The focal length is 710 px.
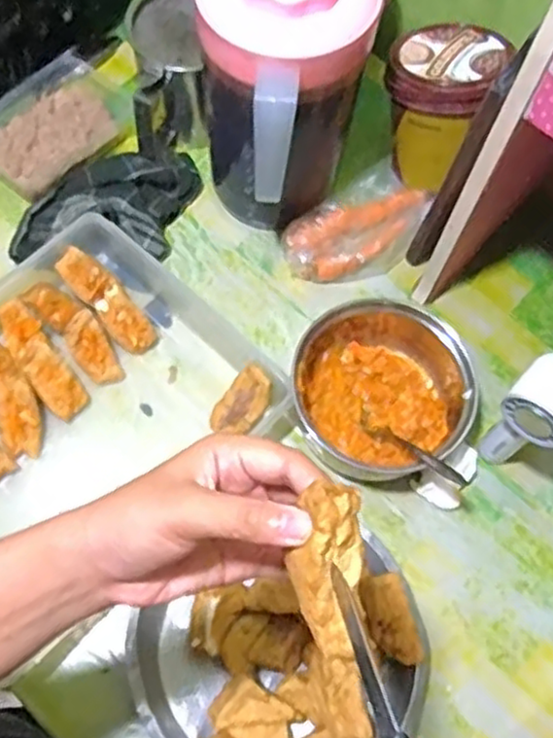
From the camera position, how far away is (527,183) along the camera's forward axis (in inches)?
29.86

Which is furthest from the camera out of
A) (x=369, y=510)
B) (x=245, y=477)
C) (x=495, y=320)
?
(x=495, y=320)

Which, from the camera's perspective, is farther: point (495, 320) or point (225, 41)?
point (495, 320)

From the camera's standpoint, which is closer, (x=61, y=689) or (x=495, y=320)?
(x=61, y=689)

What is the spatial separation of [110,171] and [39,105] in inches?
5.35

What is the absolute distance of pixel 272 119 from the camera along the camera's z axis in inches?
22.97

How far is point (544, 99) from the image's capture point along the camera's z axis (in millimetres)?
494

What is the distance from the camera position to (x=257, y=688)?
1.867ft

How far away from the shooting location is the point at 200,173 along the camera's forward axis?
2.726ft

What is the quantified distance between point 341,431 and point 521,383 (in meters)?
0.186

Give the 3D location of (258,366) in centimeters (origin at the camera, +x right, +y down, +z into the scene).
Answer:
(-1.8, -0.2, 67.1)

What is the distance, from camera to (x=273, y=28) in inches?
22.35

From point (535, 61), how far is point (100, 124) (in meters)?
0.502

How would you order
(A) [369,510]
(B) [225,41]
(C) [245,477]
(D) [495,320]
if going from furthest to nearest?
1. (D) [495,320]
2. (A) [369,510]
3. (B) [225,41]
4. (C) [245,477]

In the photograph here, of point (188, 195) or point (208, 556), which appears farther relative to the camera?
point (188, 195)

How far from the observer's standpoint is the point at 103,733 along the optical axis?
586mm

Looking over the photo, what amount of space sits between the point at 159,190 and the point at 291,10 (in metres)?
0.283

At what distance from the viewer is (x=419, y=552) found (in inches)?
26.09

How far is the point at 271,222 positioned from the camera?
2.588ft

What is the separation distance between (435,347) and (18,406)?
1.353ft

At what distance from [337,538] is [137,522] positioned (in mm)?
86

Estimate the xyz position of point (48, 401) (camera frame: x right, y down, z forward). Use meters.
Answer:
(-0.220, 0.031, 0.676)

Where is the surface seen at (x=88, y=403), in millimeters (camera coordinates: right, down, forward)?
(-186, 34, 699)
